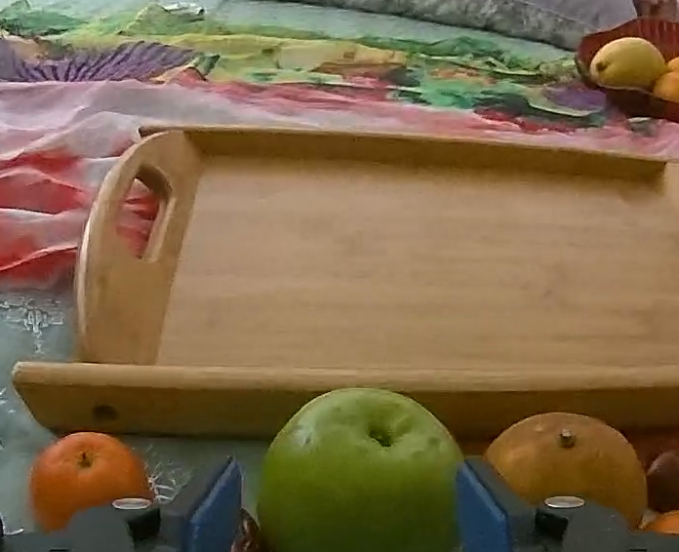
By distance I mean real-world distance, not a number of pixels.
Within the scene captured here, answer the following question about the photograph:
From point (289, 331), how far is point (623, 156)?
0.291 m

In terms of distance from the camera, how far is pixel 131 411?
226 mm

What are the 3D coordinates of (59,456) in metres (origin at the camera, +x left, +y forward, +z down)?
(0.079, 0.189, 0.050)

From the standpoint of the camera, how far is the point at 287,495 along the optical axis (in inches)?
6.82

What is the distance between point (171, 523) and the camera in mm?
104

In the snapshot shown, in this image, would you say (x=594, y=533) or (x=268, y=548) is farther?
(x=268, y=548)

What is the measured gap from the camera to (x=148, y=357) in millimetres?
261

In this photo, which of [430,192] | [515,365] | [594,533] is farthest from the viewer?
[430,192]

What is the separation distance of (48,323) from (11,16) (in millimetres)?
785

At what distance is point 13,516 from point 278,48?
22.61 inches

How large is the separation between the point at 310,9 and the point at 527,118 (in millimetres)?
558

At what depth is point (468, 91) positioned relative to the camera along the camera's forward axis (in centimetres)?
64.6

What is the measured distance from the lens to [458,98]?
62.5 cm

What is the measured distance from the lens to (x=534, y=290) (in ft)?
1.068

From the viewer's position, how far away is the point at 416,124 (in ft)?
1.776

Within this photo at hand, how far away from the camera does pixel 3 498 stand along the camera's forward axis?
0.659 ft

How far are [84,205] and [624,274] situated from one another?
0.911 ft

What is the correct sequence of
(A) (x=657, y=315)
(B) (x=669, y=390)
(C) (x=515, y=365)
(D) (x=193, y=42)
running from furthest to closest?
(D) (x=193, y=42), (A) (x=657, y=315), (C) (x=515, y=365), (B) (x=669, y=390)

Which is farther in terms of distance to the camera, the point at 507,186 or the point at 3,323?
the point at 507,186

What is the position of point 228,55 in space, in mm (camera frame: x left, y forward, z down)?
(106, 667, -210)

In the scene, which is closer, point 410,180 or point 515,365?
point 515,365

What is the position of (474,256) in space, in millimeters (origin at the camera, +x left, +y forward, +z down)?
(-65, 349, -9)

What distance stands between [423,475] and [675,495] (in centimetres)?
9.7
